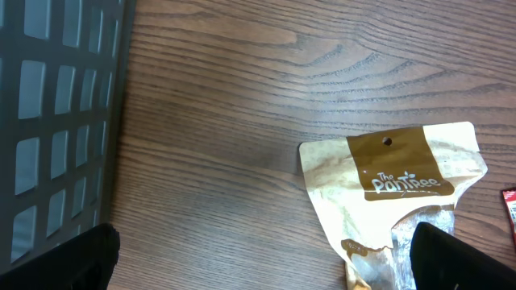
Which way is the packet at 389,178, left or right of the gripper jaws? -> Easy: right.
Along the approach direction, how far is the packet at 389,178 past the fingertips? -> Still 11.0 cm.
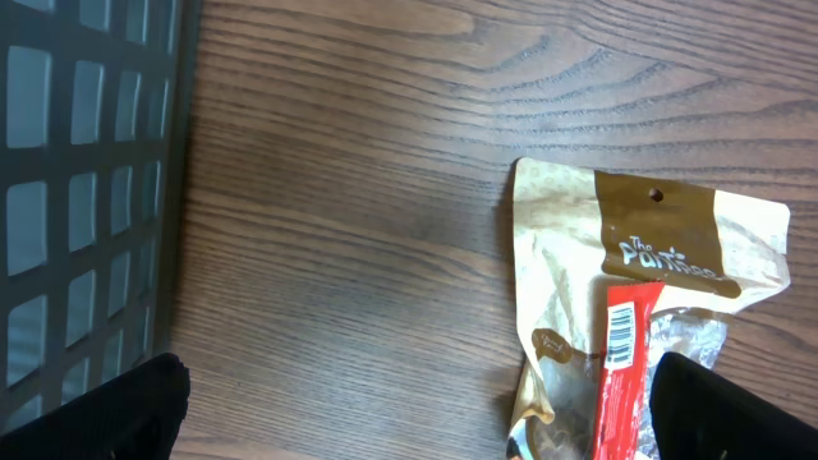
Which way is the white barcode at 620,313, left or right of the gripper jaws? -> Easy: right.
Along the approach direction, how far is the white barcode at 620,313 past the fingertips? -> Still 9.5 cm.
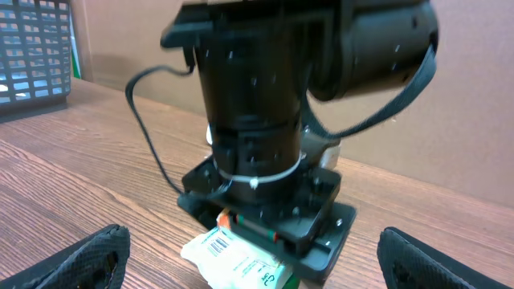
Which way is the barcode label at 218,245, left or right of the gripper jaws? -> Easy: left.
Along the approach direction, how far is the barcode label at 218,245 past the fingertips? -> Still 7.5 cm.
